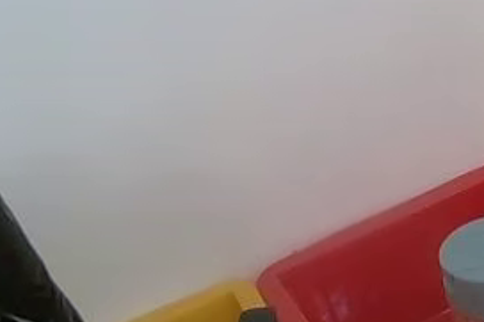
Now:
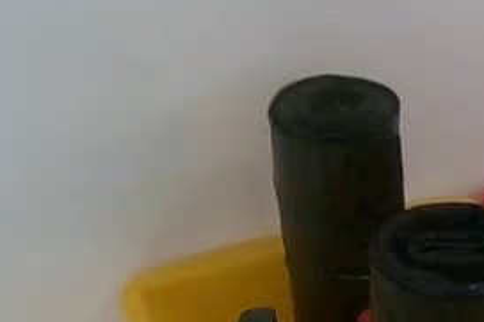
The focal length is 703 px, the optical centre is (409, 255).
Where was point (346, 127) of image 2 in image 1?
out of view
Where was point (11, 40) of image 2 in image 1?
out of view
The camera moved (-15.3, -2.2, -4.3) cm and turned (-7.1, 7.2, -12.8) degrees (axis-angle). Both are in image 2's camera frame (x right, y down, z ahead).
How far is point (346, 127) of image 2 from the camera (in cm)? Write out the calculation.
Match in image 1: out of view, so can't triangulate
Estimated depth ≈ 23.7 cm
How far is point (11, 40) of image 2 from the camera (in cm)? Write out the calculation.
Match in image 1: out of view, so can't triangulate
Estimated depth ≈ 22.8 cm
